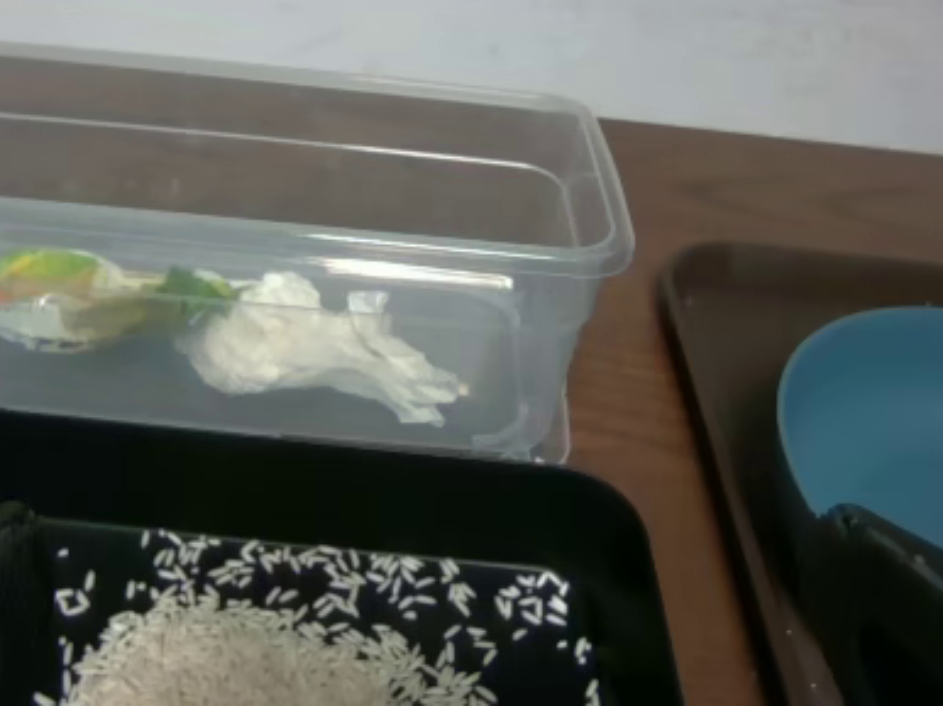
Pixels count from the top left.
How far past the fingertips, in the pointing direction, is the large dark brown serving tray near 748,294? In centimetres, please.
Approximately 28.9 centimetres.
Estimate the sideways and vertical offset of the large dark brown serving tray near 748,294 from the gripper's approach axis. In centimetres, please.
Shift 16.5 centimetres to the right and 12.0 centimetres down.
